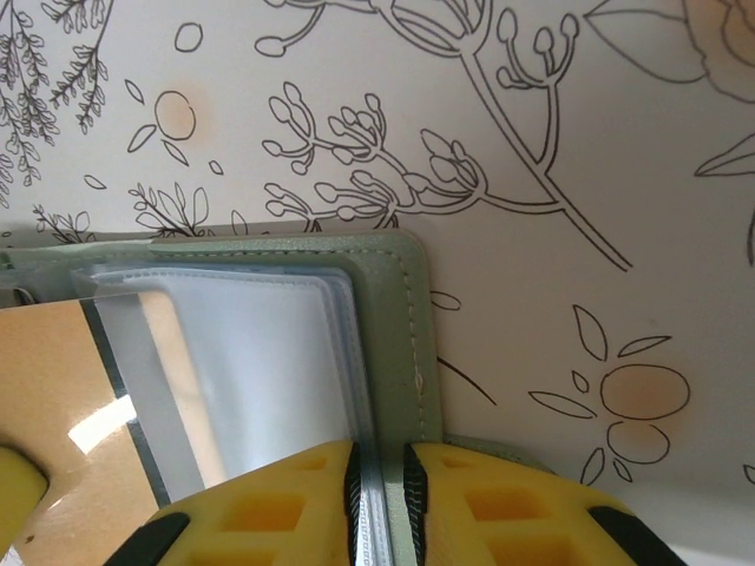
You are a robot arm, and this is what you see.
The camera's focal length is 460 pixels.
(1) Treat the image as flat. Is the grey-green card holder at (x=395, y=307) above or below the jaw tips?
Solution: In the image, the grey-green card holder at (x=395, y=307) is above the jaw tips.
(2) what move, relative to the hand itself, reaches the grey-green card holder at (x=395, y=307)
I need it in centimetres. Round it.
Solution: Travel 0 centimeters right, 3 centimeters up and 0 centimeters forward.
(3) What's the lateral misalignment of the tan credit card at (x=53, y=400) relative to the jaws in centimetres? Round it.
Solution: Best guess: 7 centimeters left.
